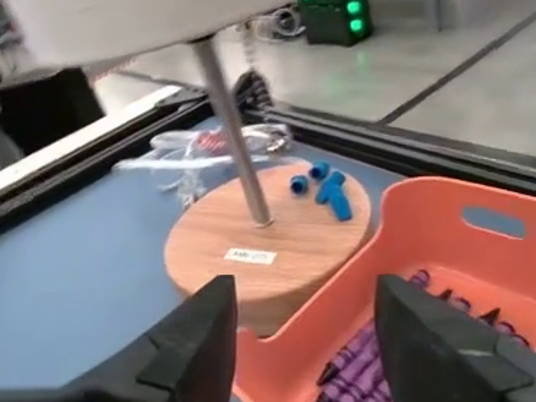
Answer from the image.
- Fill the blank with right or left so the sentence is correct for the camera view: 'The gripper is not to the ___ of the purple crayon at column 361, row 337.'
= right
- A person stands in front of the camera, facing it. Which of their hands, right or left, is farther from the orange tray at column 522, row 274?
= right
